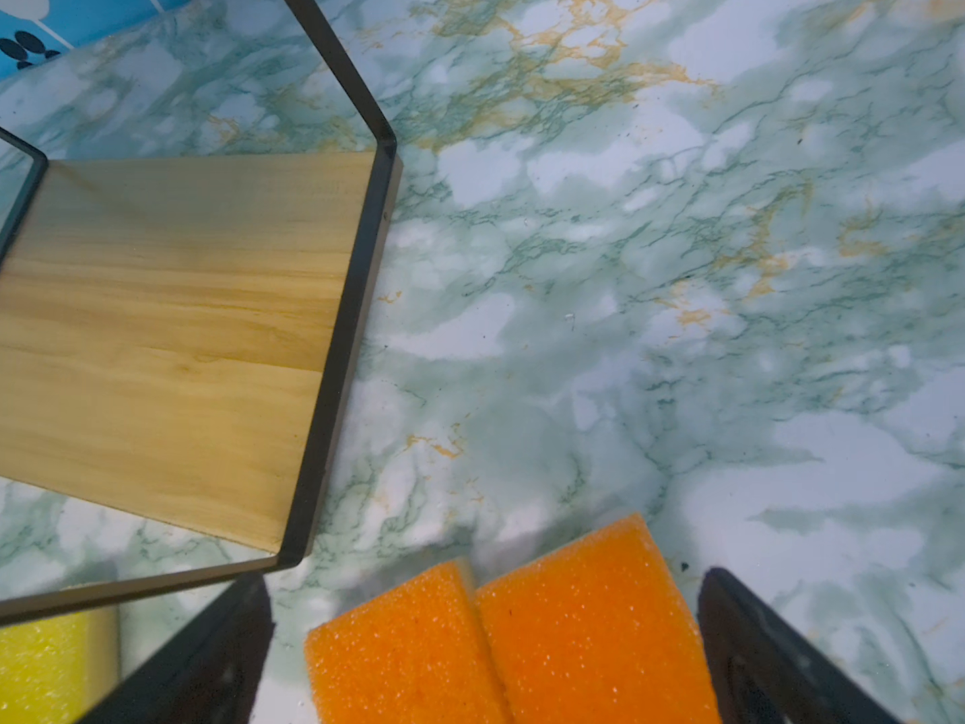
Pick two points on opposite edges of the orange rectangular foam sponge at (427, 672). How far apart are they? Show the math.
Physical span ≈ 6.9 cm
Endpoints: (316, 706), (488, 654)
Span in the image = sqrt((488 - 316)^2 + (706 - 654)^2) = 180 px
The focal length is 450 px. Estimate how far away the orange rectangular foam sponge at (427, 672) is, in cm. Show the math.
Distance from the camera = focal length * physical span / span in the image = 450 * 6.9 / 180 = 17.2 cm
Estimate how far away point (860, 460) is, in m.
0.166
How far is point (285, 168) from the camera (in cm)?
26.9
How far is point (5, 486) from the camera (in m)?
0.264
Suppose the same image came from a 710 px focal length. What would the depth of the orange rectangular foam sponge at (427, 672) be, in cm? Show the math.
Distance from the camera = focal length * physical span / span in the image = 710 * 6.9 / 180 = 27.2 cm
